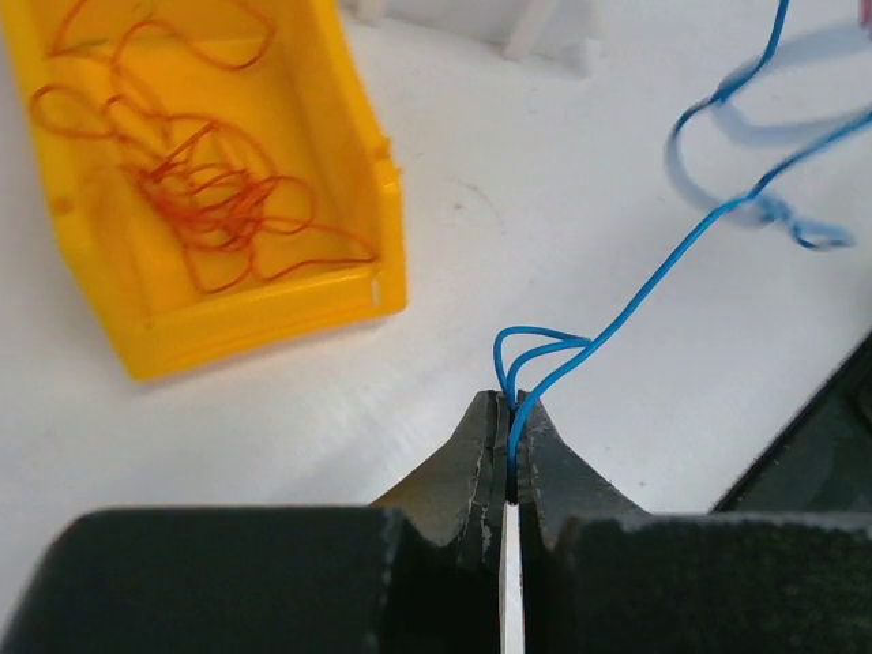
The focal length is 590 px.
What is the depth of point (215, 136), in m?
0.294
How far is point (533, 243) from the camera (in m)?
0.349
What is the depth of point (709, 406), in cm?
36.8
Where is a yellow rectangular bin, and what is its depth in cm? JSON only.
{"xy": [221, 177], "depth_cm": 28.0}
